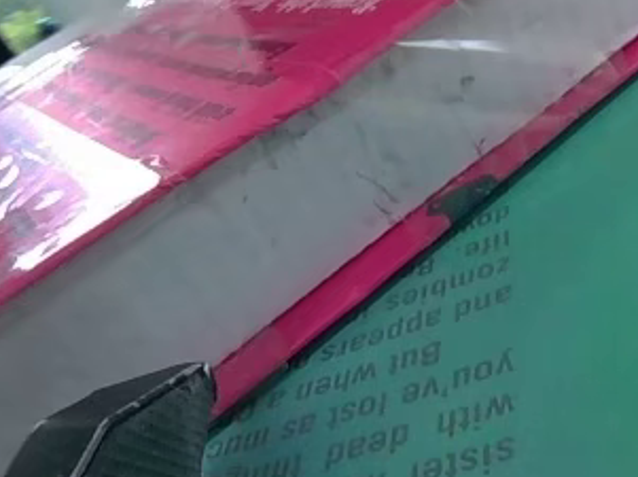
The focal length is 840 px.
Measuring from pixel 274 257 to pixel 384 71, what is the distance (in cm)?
3.2

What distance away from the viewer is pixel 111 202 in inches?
4.59

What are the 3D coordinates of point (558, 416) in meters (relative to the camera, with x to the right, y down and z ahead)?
(0.026, 0.020, 0.088)

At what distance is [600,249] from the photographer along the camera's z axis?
109 millimetres

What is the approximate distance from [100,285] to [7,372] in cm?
1.5

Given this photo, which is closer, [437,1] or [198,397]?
[198,397]

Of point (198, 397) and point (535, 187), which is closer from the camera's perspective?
point (198, 397)

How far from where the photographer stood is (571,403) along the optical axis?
3.47 inches

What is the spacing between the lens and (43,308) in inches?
4.28

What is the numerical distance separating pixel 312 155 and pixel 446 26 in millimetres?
29

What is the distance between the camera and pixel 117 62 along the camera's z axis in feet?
0.684

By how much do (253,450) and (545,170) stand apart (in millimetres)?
64

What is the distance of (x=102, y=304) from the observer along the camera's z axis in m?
0.112

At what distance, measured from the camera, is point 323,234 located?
0.410ft

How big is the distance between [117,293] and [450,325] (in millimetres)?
44

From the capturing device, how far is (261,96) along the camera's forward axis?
129 mm

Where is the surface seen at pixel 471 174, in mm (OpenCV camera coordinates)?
(25, -10, 134)

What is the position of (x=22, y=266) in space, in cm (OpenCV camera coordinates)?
(-3.7, 0.4, 11.0)

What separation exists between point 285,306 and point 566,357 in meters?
0.045

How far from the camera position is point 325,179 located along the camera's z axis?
12.4cm

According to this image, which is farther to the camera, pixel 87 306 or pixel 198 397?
pixel 87 306
